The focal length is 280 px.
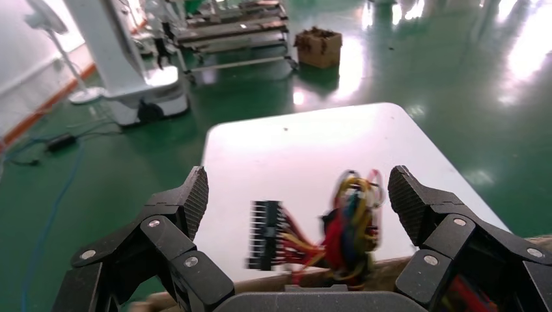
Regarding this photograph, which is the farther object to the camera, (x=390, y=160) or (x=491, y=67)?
(x=491, y=67)

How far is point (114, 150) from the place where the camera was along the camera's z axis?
214.6 centimetres

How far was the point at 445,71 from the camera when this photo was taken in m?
2.496

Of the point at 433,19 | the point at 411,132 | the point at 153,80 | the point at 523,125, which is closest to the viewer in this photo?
the point at 411,132

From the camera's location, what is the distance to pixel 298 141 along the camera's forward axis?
2.517 ft

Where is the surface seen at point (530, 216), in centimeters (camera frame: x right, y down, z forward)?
(121.3, 27.5, 134.8)

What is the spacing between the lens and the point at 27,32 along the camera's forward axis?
2677 millimetres

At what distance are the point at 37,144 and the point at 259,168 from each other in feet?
8.365

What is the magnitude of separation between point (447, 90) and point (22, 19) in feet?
12.587

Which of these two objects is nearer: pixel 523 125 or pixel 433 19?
pixel 523 125

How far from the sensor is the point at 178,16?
10.423 ft

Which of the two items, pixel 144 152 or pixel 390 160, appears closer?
pixel 390 160

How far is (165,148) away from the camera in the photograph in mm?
2095

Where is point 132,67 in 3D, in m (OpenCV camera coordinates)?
(-1.085, -0.681, 2.103)

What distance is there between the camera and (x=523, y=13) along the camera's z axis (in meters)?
3.305

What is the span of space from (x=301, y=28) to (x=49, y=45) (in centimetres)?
288.5

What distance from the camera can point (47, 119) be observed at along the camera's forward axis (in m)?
2.658

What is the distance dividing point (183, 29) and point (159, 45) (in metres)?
1.133

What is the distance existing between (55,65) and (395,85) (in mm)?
3430

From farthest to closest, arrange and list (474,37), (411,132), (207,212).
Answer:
(474,37) → (411,132) → (207,212)

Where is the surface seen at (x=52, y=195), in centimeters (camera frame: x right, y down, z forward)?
(-146.2, 24.0, 182.1)

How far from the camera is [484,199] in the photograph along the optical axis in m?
1.451

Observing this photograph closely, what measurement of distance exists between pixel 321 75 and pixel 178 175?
1.633 metres
